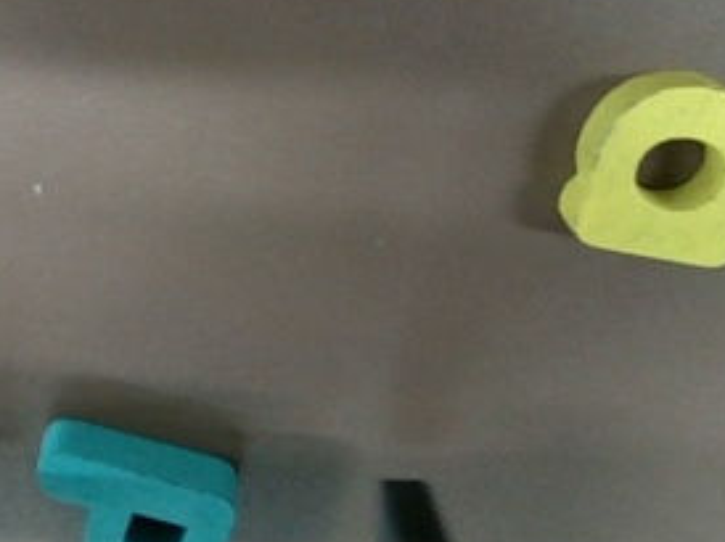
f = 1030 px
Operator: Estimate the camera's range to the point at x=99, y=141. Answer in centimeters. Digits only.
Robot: 13.7
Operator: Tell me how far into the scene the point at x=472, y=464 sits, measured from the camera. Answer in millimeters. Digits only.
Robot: 170
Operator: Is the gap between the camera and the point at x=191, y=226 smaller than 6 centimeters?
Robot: no
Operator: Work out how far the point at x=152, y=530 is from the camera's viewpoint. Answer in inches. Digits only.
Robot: 6.6
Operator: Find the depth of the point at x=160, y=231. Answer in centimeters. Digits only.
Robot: 14.5
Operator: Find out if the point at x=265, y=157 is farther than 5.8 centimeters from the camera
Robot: yes
